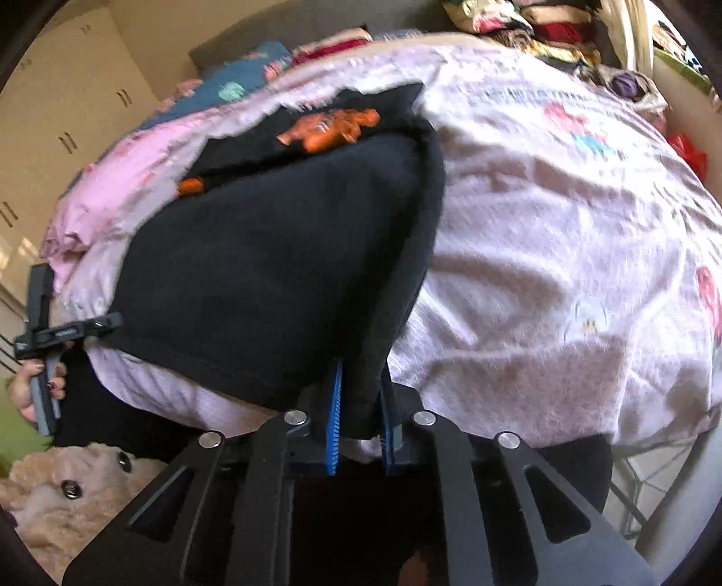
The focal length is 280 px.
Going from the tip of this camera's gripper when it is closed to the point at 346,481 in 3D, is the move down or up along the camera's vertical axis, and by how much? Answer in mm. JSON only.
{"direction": "down", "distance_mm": 42}

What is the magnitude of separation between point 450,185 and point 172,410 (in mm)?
257

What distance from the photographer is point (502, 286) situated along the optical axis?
129 mm

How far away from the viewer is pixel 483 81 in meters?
0.310

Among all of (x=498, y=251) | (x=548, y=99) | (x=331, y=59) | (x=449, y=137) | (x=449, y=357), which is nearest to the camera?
(x=449, y=357)

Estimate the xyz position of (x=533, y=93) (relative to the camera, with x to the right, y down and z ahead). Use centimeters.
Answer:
(25.0, -29.0, 25.6)

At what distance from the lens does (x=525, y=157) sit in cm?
15.6

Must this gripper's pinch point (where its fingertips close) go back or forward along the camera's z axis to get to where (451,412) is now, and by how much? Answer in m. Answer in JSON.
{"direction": "back", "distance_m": 0.023}

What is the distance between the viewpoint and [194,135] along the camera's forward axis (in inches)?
25.14

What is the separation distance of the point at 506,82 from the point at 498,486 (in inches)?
19.59

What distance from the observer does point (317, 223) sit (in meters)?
0.190

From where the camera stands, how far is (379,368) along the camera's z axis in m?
0.108

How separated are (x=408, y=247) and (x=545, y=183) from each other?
117mm

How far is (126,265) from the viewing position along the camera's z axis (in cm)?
28.1

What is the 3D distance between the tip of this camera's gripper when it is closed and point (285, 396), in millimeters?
44

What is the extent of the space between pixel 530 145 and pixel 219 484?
0.992 feet

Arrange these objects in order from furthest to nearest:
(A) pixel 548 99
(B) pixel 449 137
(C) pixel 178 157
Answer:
(C) pixel 178 157 → (A) pixel 548 99 → (B) pixel 449 137

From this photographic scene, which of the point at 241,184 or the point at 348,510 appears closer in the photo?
the point at 348,510

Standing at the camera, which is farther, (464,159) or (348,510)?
(464,159)

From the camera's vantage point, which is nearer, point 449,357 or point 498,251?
point 449,357

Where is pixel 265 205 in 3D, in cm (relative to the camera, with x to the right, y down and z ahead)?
(-8.2, -7.8, 22.3)

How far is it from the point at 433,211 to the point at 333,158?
124mm

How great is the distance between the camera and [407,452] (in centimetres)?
6.4

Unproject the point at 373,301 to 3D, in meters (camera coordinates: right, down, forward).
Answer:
(0.007, 0.003, 0.142)

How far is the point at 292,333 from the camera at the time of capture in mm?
153

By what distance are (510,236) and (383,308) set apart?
87 mm

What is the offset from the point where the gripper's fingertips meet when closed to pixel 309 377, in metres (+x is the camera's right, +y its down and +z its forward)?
(-0.026, 0.006, 0.008)
